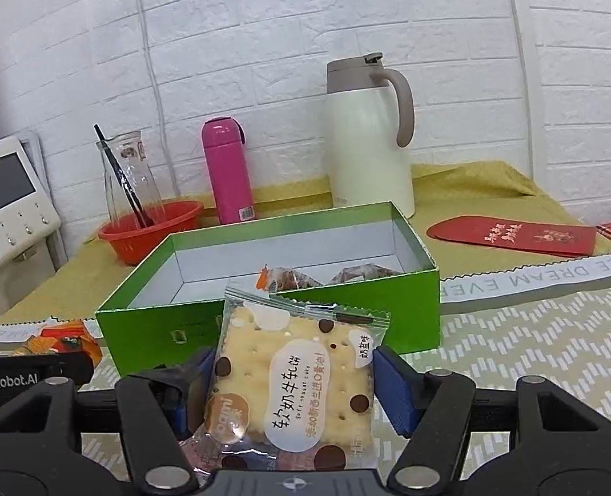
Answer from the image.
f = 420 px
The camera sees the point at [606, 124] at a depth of 65 cm.
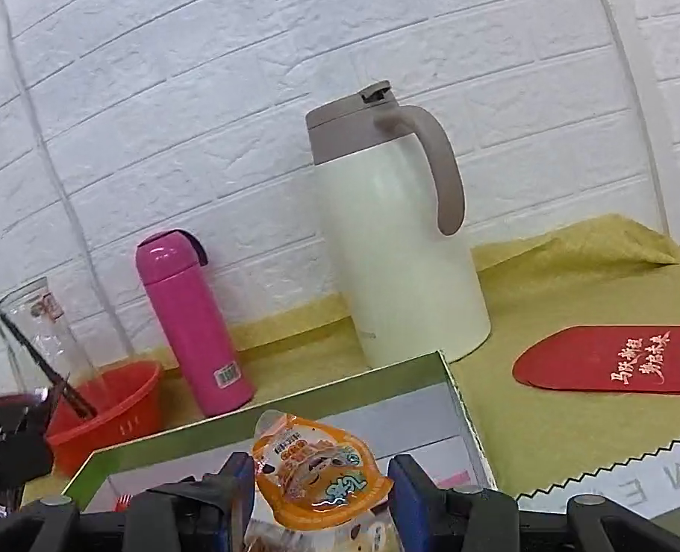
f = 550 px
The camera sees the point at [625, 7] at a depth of 50 cm.
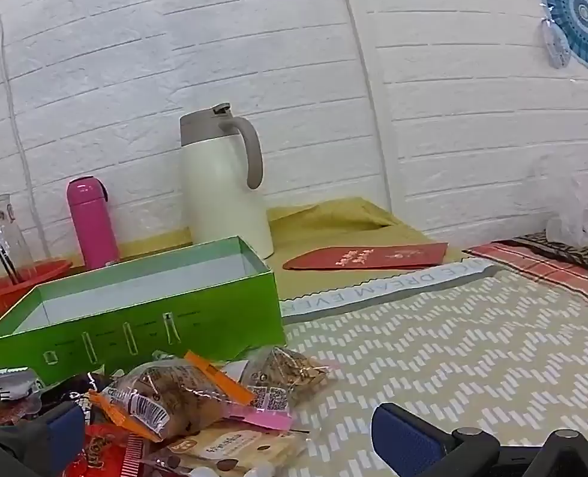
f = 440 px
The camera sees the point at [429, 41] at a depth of 82 cm.
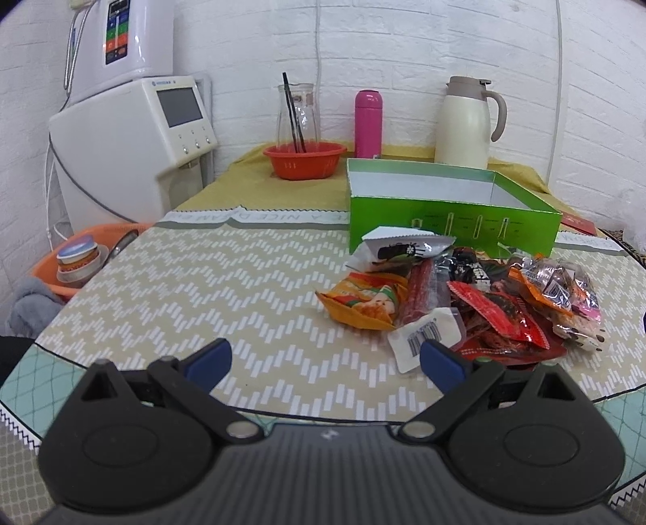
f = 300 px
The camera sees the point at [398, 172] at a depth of 48 cm.
